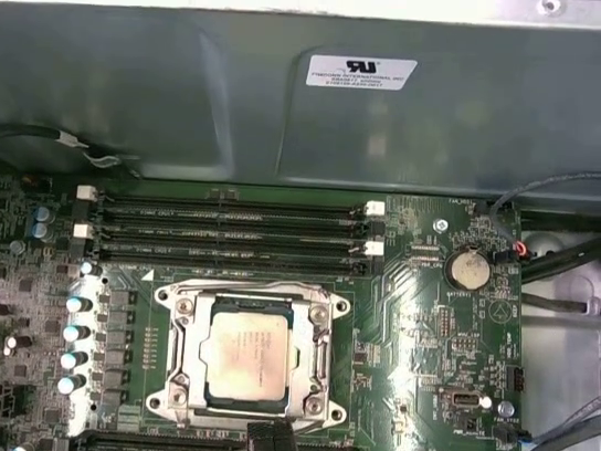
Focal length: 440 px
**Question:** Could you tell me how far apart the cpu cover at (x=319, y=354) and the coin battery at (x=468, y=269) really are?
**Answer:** 9.0 cm.

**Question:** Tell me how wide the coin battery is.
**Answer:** 2.4 cm.

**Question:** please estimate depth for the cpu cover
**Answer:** 22.2 cm.

